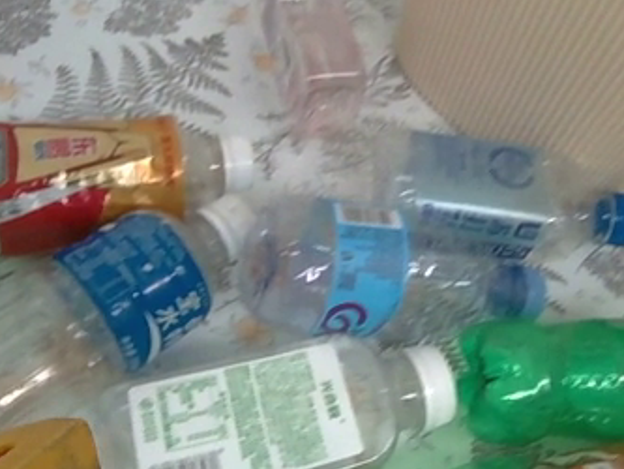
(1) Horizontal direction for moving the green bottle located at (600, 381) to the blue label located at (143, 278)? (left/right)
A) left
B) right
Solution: A
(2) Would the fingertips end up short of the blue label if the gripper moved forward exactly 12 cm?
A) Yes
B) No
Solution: A
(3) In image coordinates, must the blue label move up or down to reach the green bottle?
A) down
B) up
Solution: A
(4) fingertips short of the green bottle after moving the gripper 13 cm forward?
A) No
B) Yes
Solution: B
